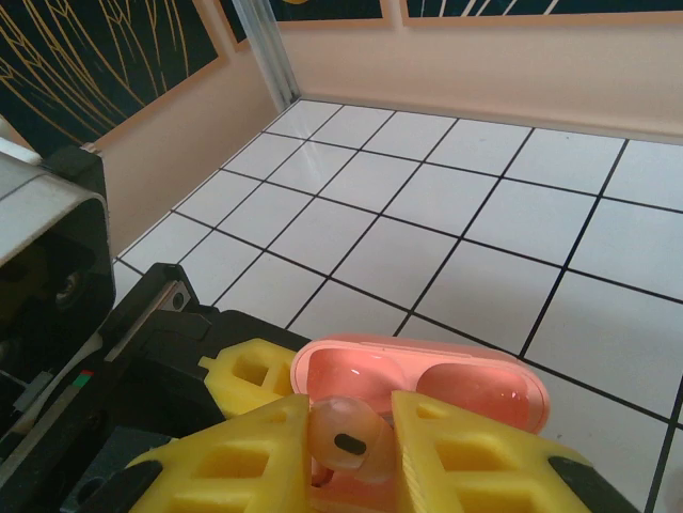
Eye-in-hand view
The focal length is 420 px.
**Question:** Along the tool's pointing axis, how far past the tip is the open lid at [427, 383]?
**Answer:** 1.0 cm

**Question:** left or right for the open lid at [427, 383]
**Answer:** Right

